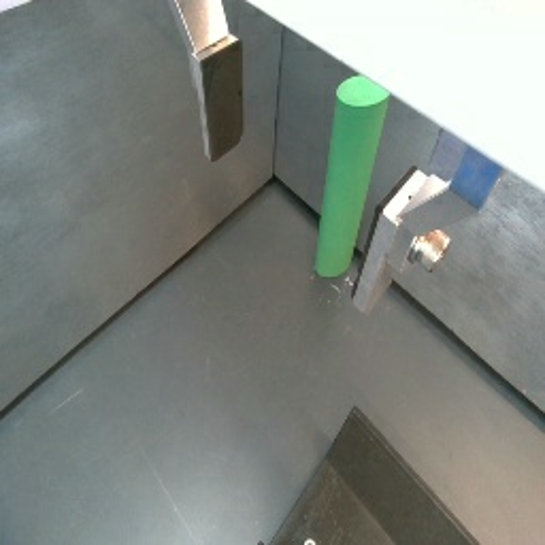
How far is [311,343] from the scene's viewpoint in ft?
1.039

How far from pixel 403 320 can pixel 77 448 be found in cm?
30.5

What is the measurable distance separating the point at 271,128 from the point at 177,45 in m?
0.124

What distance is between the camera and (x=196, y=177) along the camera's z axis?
36.0 cm

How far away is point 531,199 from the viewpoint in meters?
0.282

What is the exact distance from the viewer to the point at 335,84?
0.375 m

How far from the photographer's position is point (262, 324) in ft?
1.070

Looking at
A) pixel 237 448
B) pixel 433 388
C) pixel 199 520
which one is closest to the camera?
pixel 199 520

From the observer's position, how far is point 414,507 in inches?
8.96

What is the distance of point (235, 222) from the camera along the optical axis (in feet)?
1.273

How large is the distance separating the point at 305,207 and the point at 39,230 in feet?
0.889

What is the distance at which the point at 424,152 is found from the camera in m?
0.324

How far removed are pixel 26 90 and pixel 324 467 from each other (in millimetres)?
341

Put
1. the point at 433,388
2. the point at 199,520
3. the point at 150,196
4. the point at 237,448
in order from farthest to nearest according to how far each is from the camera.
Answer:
1. the point at 150,196
2. the point at 433,388
3. the point at 237,448
4. the point at 199,520

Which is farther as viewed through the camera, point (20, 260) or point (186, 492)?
point (20, 260)

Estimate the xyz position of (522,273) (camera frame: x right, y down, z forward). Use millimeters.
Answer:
(220, -1, 283)

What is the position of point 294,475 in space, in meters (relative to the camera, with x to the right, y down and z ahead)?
(0.023, 0.120, 0.263)

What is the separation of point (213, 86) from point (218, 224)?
0.266 metres

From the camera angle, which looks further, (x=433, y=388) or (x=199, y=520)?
(x=433, y=388)

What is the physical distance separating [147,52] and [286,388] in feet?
0.919

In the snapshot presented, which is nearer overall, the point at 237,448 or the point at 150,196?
the point at 237,448

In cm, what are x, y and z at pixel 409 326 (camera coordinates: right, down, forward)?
(14.0, 3.8, 32.4)

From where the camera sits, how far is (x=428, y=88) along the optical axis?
70 millimetres
